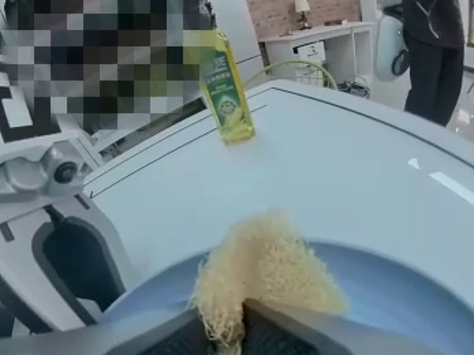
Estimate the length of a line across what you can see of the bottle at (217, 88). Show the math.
Real size: about 4.8 cm
Endpoints: (204, 93), (241, 81)
Size in the image = sqrt((241 - 204)^2 + (93 - 81)^2) = 39 px
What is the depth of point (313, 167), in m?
0.210
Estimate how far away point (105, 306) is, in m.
0.136
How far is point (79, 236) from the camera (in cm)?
13.4
